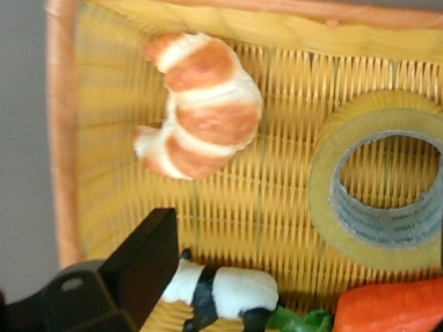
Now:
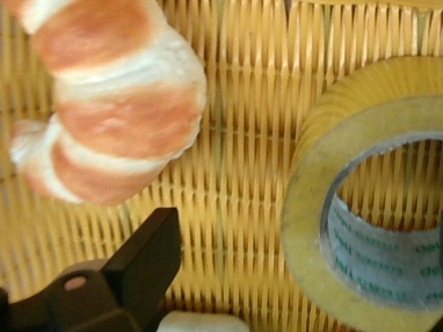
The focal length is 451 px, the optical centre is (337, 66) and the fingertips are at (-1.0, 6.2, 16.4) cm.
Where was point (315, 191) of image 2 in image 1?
[329, 166]
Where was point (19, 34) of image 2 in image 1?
[143, 71]
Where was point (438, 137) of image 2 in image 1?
[401, 133]
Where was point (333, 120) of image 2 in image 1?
[340, 124]
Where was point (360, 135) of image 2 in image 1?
[356, 132]
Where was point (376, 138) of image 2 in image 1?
[366, 134]
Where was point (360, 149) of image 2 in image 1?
[356, 140]
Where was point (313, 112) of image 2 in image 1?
[326, 123]
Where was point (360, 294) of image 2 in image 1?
[354, 236]
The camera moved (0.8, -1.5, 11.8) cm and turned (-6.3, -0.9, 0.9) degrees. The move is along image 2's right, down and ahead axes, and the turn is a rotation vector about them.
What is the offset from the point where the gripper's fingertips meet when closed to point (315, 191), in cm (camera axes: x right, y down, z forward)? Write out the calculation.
Same point in image 1: (329, 166)
Lens distortion: small
Corrected for the turn = (329, 166) rotated by (6.3, 0.9, -0.9) degrees = (337, 115)
Disparity in y = 115 - 191 = -76 px
Pixels from centre = 115 - 66 = 49 px
Depth = (focal length * move down - pixels from centre * move ahead) / disparity = (451 * (-1.5) - 49 * 11.8) / (-76) = (-676.5 - 578.2) / (-76) = -1254.7 / (-76) = 16.5 cm
Right of the camera = (x - centre x) * depth / focal length = (315 - 337) * 16.5 / 451 = -0.8 cm
Down from the camera = (y - centre y) * depth / focal length = (191 - 66) * 16.5 / 451 = 4.6 cm
From the fingertips = (right, down, depth) - fingertips = (-0.8, 4.6, 16.5) - (-1.0, 6.2, 16.4) = (0.2, -1.6, 0.1) cm
Between the fingers? maybe
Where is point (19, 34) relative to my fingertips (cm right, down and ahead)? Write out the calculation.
Same point in image 1: (143, 71)
Lens distortion: small
Corrected for the turn = (143, 71) rotated by (6.3, 0.9, -0.9) degrees = (150, 24)
Disparity in x = 150 - 19 = 131 px
Pixels from centre = 150 - 337 = -187 px
Depth = (focal length * move right - pixels from centre * move ahead) / disparity = (451 * 0.8 - (-187) * 11.8) / 131 = (360.8 - (-2206.6)) / 131 = 2567.4 / 131 = 19.6 cm
Right of the camera ~ -14.0 cm
Down from the camera ~ -1.4 cm
From the fingertips = (right, down, depth) - fingertips = (-14.0, -1.4, 19.6) - (-1.0, 6.2, 16.4) = (-13.0, -7.6, 3.2) cm
Between the fingers? no
